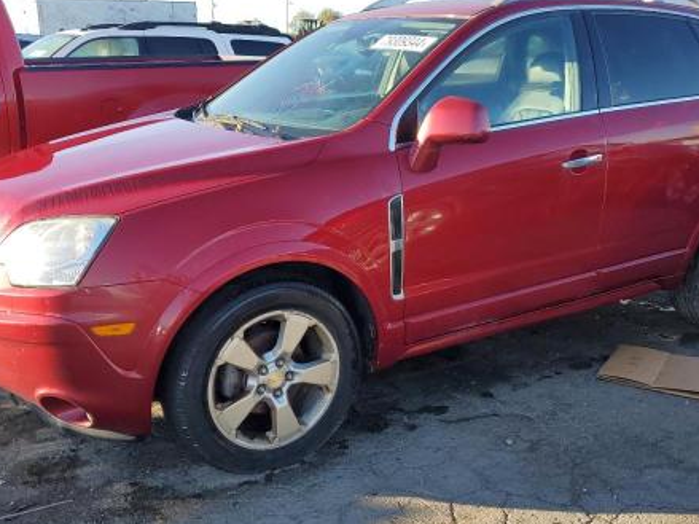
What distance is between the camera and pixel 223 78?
20.8ft

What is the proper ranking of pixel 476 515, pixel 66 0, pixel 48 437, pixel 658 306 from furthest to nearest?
pixel 66 0 > pixel 658 306 > pixel 48 437 > pixel 476 515

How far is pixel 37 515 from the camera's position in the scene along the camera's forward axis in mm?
2911

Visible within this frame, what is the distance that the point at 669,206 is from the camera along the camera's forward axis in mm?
4139

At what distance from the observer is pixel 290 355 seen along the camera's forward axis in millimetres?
3122

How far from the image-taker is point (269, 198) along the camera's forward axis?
2958 millimetres

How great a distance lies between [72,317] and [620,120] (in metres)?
2.64

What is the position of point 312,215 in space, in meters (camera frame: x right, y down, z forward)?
(-0.14, -0.17, 3.02)

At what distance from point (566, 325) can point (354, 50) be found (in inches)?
80.7

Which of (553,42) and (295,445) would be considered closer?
(295,445)

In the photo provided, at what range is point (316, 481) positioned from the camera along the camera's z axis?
3121 mm

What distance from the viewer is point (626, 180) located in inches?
154

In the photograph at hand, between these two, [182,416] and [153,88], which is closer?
[182,416]

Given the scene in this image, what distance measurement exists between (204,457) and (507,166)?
1.72m

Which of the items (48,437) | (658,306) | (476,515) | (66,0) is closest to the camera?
(476,515)

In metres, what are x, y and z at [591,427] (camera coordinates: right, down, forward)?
(1.06, 0.72, 3.54)

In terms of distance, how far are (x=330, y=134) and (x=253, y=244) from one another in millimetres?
614

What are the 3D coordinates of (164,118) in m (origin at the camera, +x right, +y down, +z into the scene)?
(-0.91, -0.71, 4.03)

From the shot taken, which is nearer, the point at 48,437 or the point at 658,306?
the point at 48,437

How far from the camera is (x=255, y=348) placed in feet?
10.2

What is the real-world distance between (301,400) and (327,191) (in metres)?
0.85

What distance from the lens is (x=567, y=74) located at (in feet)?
12.5

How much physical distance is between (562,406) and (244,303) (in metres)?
1.66
